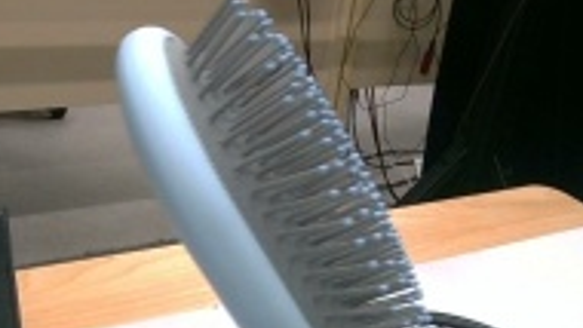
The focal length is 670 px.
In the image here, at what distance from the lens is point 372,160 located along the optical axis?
1.86m

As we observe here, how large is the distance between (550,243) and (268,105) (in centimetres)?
42.0

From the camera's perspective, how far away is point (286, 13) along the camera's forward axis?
4.928ft

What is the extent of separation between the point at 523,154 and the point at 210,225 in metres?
1.50

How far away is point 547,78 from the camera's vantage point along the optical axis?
4.781 ft

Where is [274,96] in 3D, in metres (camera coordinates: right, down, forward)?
(-0.004, -0.014, 0.140)

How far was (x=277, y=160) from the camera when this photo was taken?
140mm

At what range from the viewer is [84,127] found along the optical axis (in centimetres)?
204.1

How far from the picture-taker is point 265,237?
0.449 ft

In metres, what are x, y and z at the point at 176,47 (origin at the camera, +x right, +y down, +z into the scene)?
(-0.025, -0.025, 0.146)

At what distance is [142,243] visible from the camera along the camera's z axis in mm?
1522

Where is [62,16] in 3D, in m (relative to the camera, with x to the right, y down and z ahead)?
(-0.448, -0.287, 1.288)

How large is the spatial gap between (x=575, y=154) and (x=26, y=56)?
122.9cm

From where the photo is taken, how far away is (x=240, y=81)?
140mm

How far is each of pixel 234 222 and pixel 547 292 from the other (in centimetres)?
36.5

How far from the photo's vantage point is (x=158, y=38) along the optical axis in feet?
0.47

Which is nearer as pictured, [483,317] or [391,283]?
[391,283]

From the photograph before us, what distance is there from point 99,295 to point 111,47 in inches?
41.33
